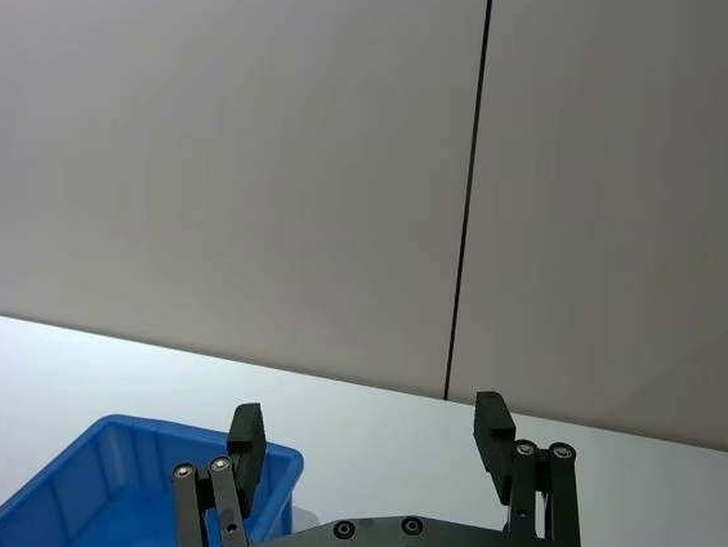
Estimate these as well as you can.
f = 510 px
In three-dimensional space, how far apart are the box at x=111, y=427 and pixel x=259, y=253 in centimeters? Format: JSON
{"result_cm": 24.3}
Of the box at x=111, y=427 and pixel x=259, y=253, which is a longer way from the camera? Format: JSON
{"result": "pixel x=259, y=253"}
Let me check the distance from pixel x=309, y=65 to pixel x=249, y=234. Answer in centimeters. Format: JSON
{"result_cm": 19.2}
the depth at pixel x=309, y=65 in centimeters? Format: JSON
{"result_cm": 49.0}
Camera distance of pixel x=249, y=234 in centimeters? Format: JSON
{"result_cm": 57.1}
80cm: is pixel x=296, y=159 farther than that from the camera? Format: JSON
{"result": false}
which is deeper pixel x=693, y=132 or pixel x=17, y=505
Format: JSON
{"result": "pixel x=693, y=132"}
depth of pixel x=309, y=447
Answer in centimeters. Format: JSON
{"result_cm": 49.1}
